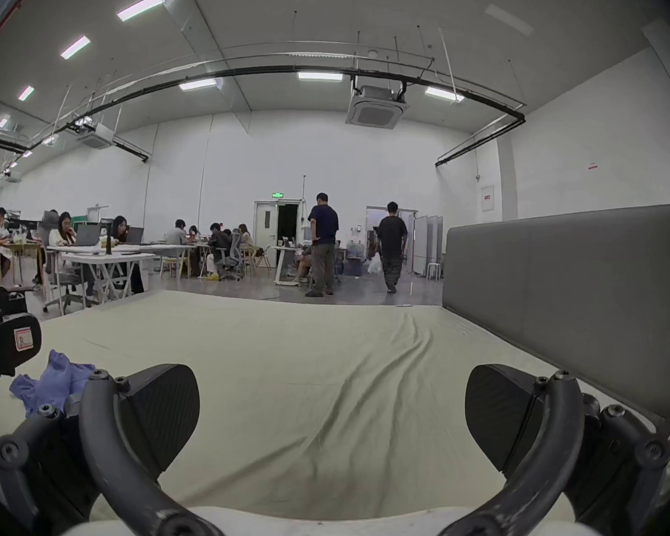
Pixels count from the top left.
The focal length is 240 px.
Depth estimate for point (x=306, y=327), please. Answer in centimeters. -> 103 centimeters
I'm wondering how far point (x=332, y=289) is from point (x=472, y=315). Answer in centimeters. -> 330 centimeters
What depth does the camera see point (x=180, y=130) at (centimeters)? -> 645 centimeters
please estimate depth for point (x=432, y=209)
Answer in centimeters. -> 739 centimeters
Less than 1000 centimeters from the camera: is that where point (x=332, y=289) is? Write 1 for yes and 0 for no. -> 1
